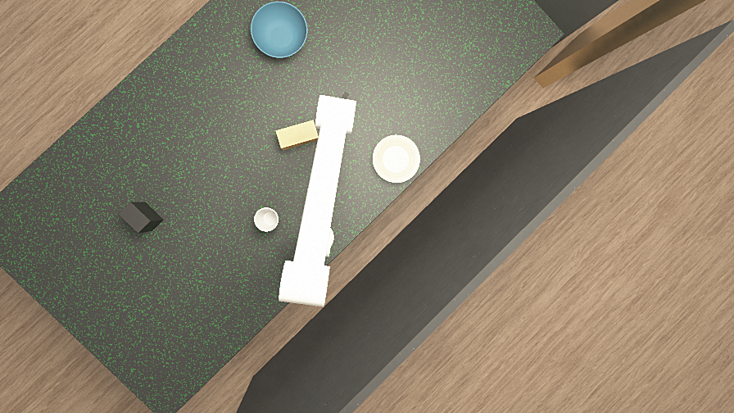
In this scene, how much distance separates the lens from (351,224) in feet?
4.378

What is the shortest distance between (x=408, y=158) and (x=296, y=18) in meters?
0.534

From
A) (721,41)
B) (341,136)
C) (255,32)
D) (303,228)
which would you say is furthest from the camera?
(255,32)

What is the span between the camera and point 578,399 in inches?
84.44

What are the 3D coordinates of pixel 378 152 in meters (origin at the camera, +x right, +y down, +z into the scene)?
(0.034, -0.167, 1.325)

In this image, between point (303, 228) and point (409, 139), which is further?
point (409, 139)

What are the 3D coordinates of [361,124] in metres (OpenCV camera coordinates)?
(-0.016, -0.252, 1.334)

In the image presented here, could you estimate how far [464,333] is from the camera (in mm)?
2096

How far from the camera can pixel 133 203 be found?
1195 millimetres

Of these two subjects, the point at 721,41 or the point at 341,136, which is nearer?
the point at 341,136

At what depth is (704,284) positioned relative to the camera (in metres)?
2.191

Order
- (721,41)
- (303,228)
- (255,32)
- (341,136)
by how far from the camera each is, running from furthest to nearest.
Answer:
(255,32) → (721,41) → (341,136) → (303,228)

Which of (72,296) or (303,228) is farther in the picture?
(72,296)

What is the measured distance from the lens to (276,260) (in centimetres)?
131.8

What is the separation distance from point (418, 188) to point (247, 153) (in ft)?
3.207

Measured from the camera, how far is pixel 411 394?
2.079 m

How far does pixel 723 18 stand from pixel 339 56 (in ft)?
6.995

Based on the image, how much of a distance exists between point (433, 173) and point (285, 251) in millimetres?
993

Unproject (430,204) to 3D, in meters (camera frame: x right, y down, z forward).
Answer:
(0.299, -0.010, 2.034)

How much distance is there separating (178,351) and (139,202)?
1.509 feet

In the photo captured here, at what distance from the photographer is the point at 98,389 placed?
1.966 metres

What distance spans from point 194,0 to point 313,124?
1186mm

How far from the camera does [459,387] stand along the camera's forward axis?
2097mm
